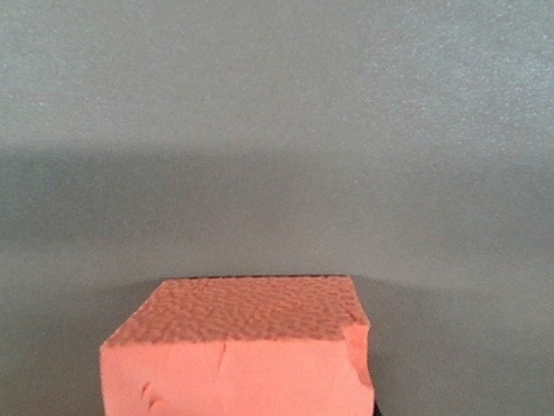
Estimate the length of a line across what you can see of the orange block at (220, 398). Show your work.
Physical size ~ 5.2 cm
Edges: (104, 398), (372, 398)
Apparent size = 372 - 104 = 268 px
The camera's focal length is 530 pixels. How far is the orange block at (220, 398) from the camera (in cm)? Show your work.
Distance = focal length * physical size / apparent size = 530 * 5.2 / 268 = 10.3 cm
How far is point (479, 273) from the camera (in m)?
0.168
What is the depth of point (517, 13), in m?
0.157
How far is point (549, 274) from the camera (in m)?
0.168
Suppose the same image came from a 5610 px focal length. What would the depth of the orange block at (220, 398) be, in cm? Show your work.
Distance = focal length * physical size / apparent size = 5610 * 5.2 / 268 = 108.9 cm
